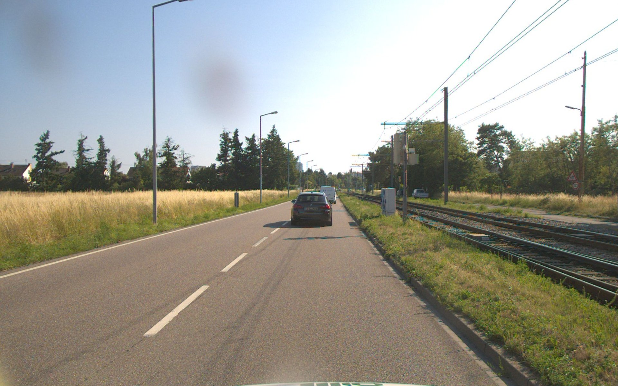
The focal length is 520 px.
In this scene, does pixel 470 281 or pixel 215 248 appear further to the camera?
pixel 215 248

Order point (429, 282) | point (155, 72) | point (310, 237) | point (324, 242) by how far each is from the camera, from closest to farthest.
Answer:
1. point (429, 282)
2. point (324, 242)
3. point (310, 237)
4. point (155, 72)

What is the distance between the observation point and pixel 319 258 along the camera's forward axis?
12283mm

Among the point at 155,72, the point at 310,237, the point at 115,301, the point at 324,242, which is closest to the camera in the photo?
the point at 115,301

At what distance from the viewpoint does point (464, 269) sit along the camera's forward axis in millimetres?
8757

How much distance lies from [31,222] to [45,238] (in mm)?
571

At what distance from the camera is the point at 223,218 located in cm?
2888

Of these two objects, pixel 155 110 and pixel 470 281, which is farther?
pixel 155 110

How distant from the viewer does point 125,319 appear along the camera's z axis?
246 inches

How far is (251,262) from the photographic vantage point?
11.3 m

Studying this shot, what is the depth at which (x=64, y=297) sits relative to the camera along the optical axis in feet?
24.3

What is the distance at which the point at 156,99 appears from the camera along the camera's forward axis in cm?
2046

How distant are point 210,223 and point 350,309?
18182 millimetres

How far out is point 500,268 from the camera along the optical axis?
28.8 feet

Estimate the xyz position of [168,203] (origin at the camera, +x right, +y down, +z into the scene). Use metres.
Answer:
(-7.25, 0.64, 25.93)

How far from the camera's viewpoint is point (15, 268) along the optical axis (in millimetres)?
9952

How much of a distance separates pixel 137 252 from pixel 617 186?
30.1m

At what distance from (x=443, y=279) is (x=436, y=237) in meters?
6.10

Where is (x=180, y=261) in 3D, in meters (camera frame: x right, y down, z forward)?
(-2.94, 1.50, 11.39)

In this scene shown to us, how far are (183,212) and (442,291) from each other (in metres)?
21.4

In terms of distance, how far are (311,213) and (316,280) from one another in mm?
12806

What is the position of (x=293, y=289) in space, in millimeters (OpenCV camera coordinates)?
(-335, 1512, 8295)

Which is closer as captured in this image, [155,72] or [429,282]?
[429,282]
